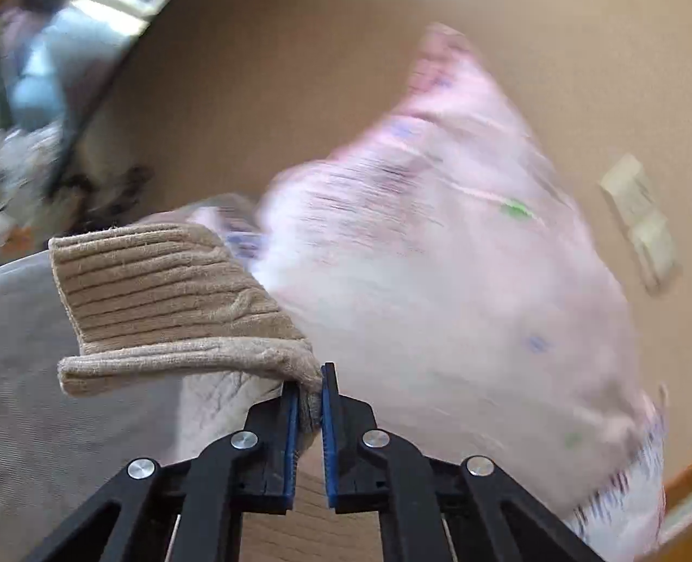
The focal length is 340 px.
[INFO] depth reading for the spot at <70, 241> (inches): 3.5
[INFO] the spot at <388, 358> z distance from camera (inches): 11.0
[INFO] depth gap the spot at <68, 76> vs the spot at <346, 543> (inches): 3.8
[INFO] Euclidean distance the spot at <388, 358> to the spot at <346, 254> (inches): 3.7
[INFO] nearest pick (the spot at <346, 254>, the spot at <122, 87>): spot at <346, 254>
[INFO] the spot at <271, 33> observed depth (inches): 14.1
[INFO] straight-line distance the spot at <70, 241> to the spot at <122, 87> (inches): 19.2
